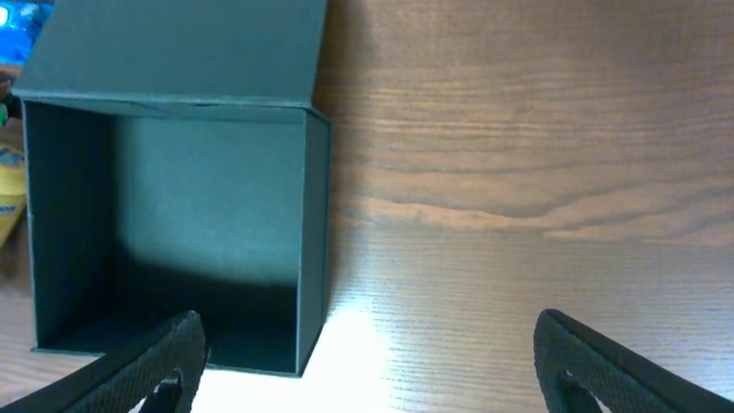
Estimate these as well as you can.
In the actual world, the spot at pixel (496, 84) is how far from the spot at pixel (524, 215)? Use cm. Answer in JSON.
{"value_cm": 10.8}
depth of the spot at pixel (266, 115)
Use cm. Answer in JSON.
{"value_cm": 26.2}
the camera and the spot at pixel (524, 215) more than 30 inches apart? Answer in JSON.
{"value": false}
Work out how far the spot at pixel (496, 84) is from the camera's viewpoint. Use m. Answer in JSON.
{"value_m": 0.294}
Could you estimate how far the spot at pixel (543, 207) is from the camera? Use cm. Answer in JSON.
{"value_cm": 30.2}
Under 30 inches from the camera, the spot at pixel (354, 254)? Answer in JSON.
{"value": true}
